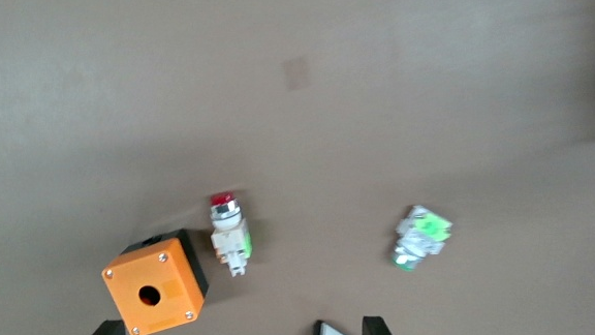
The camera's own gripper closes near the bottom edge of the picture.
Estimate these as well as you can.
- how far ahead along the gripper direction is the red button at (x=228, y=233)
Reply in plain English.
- Something like 9.3 inches.
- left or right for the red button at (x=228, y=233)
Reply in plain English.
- The answer is left.
